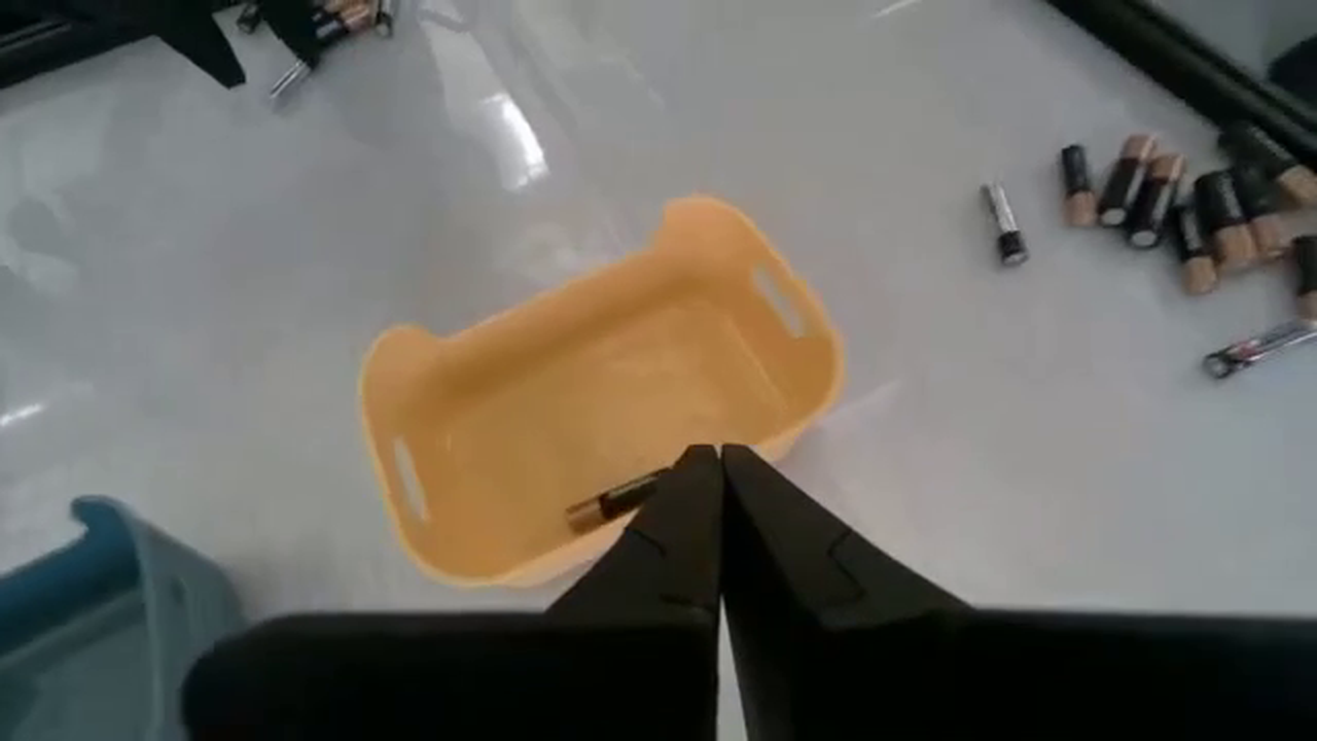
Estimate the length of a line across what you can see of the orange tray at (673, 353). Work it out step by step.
Real size ~ 15.7 cm
Opposite edges: (383, 492), (815, 298)
Size in pixels = sqrt((815 - 383)**2 + (492 - 298)**2) = 474 px
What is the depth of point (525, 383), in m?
0.284
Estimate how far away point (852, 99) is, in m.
0.353
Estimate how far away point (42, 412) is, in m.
0.309
